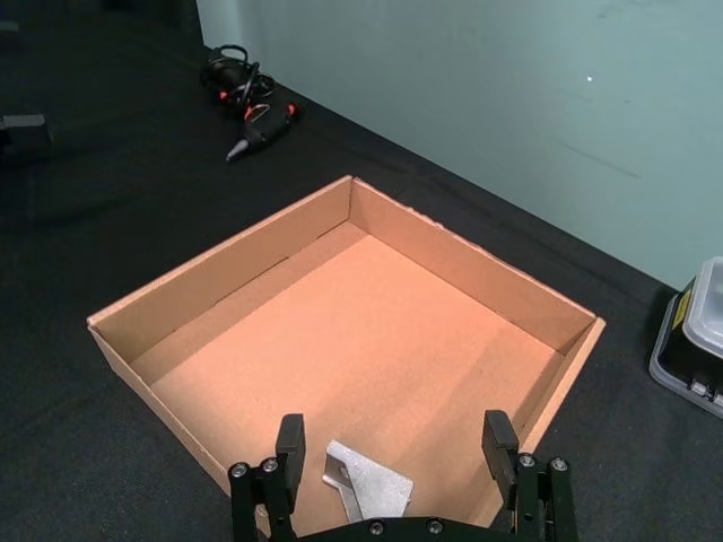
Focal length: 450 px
| distance between pixel [140, 140] and pixel [231, 304] (cm) | 23 |
| box pixel | [226, 271] |
| pixel [170, 172] depth (from camera) (cm) | 38 |
